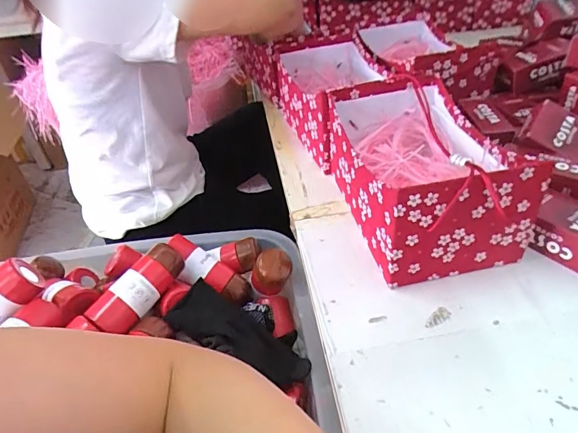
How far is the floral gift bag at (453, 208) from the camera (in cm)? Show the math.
Opposite edges: (330, 172), (552, 172)
Physical size: about 24.7 cm
Size in the image = 552 - 330 = 222 px
Focal length: about 420 px
Distance = focal length * physical size / size in the image = 420 * 24.7 / 222 = 46.7 cm
